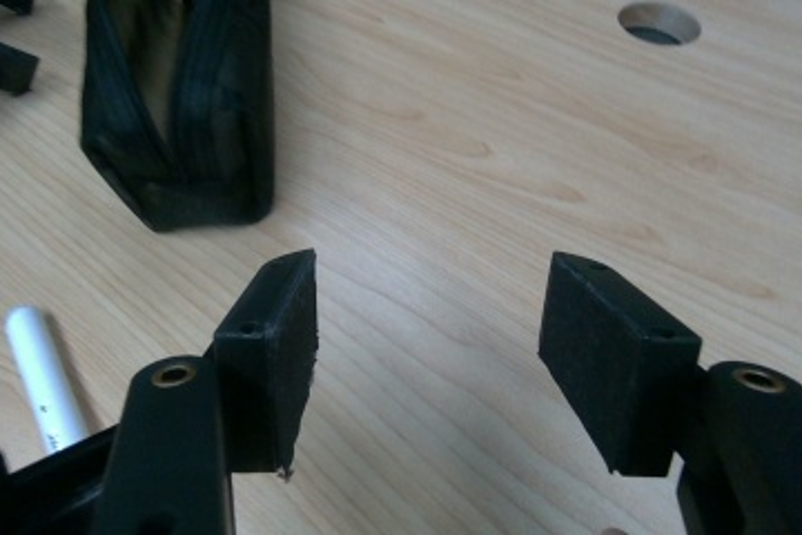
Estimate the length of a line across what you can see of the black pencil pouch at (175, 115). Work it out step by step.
Actual size ≈ 6.7 cm
Opposite edges: (83, 115), (272, 115)
Size in pixels = 272 - 83 = 189 px
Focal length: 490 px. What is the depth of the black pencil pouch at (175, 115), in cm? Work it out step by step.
Depth = focal length × actual size / size in pixels = 490 × 6.7 / 189 = 17.4 cm
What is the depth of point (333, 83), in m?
0.28
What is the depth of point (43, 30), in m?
0.31
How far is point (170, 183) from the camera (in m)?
0.19
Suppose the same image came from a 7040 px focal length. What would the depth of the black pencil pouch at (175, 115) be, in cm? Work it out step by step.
Depth = focal length × actual size / size in pixels = 7040 × 6.7 / 189 = 249.6 cm
